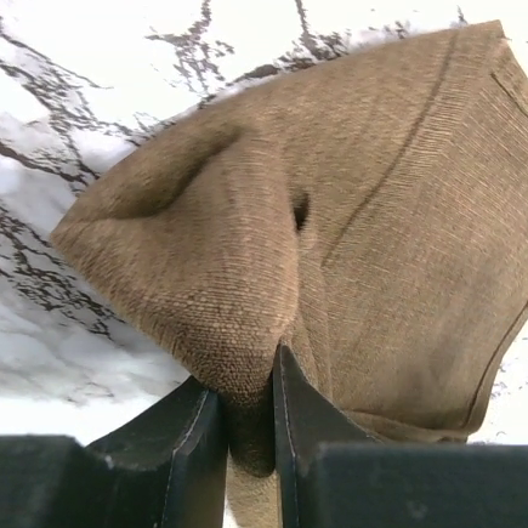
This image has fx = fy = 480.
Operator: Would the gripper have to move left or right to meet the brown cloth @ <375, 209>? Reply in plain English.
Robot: Hmm, right.
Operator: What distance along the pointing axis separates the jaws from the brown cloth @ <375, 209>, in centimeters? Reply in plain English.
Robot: 4.9cm from the fingertips.
